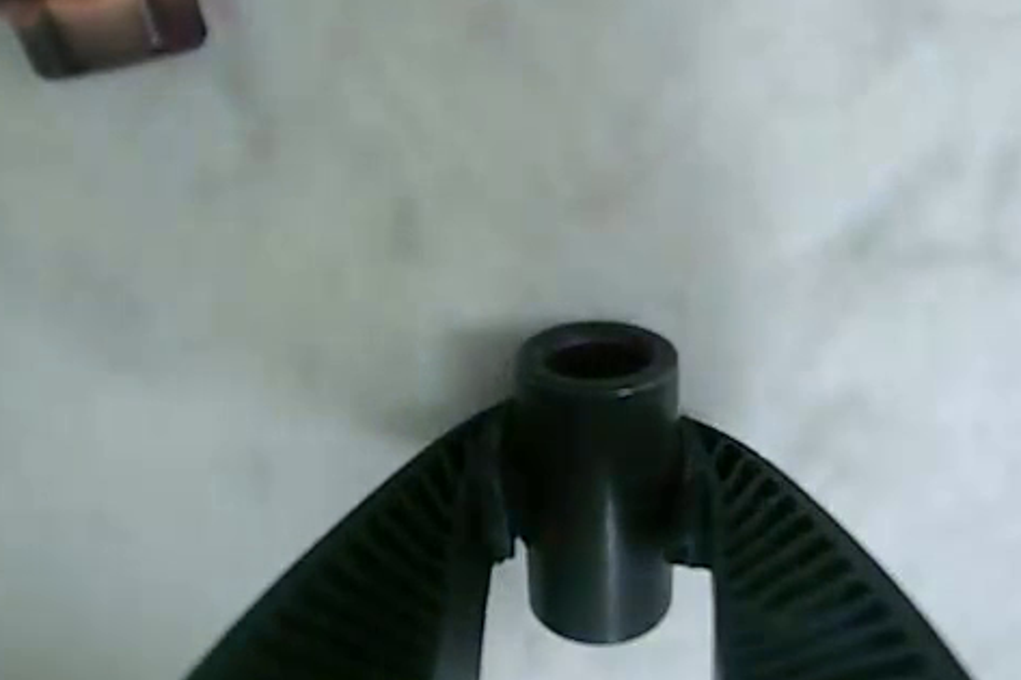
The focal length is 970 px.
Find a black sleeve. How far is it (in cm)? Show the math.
Pixel: (599, 510)
Endpoints: (594, 322), (594, 644)
Size in the image = 644 − 322 = 322 px
Real size ≈ 4.3 cm
Depth = focal length × real size / size in the image = 970 × 4.3 / 322 = 13.0 cm
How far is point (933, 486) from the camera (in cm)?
13.9
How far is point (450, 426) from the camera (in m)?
0.14
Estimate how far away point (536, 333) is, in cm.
13.1
